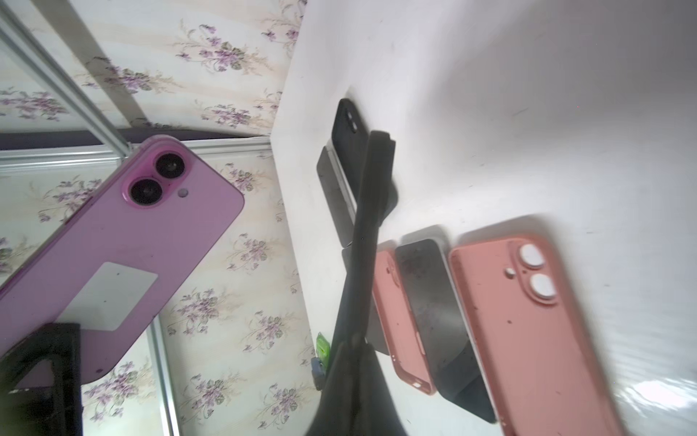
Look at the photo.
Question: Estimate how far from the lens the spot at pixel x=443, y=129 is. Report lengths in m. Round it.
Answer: 0.20

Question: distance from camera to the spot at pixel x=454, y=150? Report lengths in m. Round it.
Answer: 0.19

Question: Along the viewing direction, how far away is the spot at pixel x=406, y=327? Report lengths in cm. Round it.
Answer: 29

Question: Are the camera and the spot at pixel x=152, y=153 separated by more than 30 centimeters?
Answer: No

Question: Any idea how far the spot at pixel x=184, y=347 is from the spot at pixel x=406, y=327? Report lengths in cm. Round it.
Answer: 69

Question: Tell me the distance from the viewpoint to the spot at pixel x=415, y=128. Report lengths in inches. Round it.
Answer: 9

